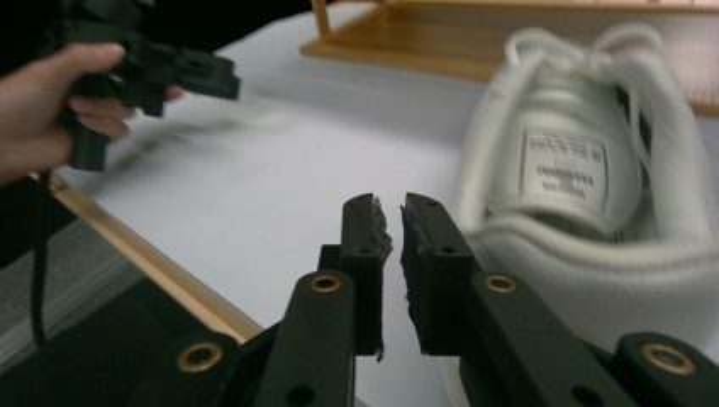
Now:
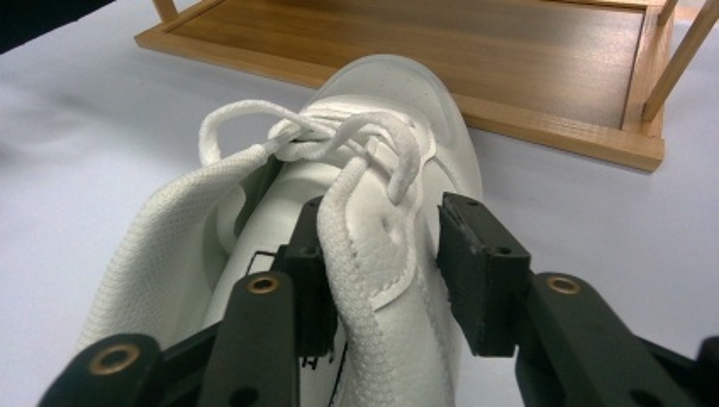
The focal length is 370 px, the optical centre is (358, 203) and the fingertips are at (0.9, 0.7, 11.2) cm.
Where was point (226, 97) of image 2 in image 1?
[390, 86]
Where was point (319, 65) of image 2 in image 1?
[468, 61]
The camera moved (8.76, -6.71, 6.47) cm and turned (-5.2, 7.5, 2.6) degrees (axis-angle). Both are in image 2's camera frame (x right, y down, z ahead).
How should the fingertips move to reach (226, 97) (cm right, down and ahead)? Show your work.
Match in image 1: (390, 86)
Lens distortion: small
Without the rotation = (390, 86) rotated by (5.2, -7.5, -2.6) degrees = (335, 48)
Parallax in x = 335 - 226 = 109 px
Pixels from centre = 335 - 358 = -23 px
Depth = (focal length * move right - pixels from centre * move ahead) / parallax = (370 * 8.76 - (-23) * 6.47) / 109 = (3241.2 - (-148.81)) / 109 = 3390.01 / 109 = 31.1 cm
Right of the camera = (x - centre x) * depth / focal length = (226 - 358) * 31.1 / 370 = -11.1 cm
Down from the camera = (y - centre y) * depth / focal length = (97 - 203) * 31.1 / 370 = -8.9 cm
Offset = (right, down, depth) - fingertips = (-11.1, -8.9, 31.1) - (0.9, 0.7, 11.2) = (-12.0, -9.6, 19.9) cm
Would closing now pinch that exact spot? no
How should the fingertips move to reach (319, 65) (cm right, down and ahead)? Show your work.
Match in image 1: (468, 61)
Lens distortion: small
Without the rotation = (468, 61) rotated by (5.2, -7.5, -2.6) degrees = (413, 22)
Parallax in x = 413 - 319 = 94 px
Pixels from centre = 413 - 358 = 55 px
Depth = (focal length * move right - pixels from centre * move ahead) / parallax = (370 * 8.76 - 55 * 6.47) / 94 = (3241.2 - 355.85) / 94 = 2885.35 / 94 = 30.7 cm
Right of the camera = (x - centre x) * depth / focal length = (319 - 358) * 30.7 / 370 = -3.2 cm
Down from the camera = (y - centre y) * depth / focal length = (65 - 203) * 30.7 / 370 = -11.5 cm
Offset = (right, down, depth) - fingertips = (-3.2, -11.5, 30.7) - (0.9, 0.7, 11.2) = (-4.1, -12.2, 19.5) cm
Would closing now pinch that exact spot? no
